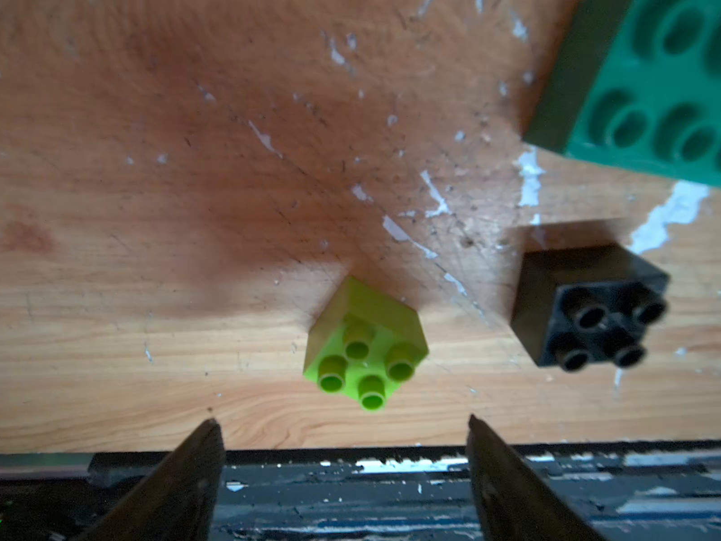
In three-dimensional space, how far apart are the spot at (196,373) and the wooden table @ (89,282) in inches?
2.1
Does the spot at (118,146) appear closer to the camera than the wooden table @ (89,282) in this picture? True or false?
True
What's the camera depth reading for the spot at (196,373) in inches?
5.1
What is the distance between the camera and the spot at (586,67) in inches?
2.8
